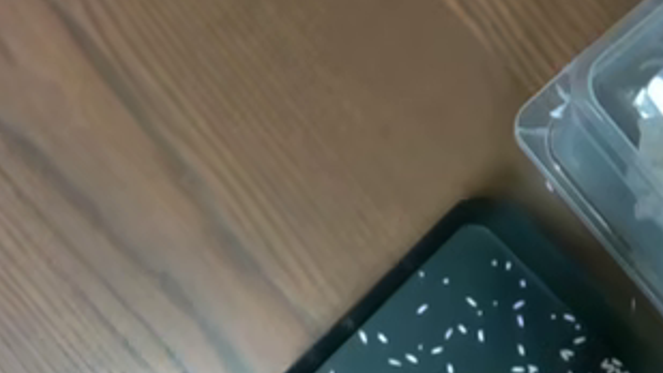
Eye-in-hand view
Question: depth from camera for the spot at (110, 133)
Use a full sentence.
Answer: From where the picture was taken, the spot at (110, 133) is about 426 millimetres away.

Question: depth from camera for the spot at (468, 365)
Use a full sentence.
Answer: From where the picture was taken, the spot at (468, 365) is about 388 millimetres away.

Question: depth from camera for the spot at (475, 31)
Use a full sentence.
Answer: From where the picture was taken, the spot at (475, 31) is about 433 millimetres away.

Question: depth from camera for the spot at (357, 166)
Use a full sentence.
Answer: From where the picture was taken, the spot at (357, 166) is about 417 millimetres away.

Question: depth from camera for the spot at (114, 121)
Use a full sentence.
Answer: From where the picture was taken, the spot at (114, 121) is about 428 millimetres away.

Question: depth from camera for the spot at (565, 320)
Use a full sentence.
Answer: From where the picture was taken, the spot at (565, 320) is about 391 millimetres away.

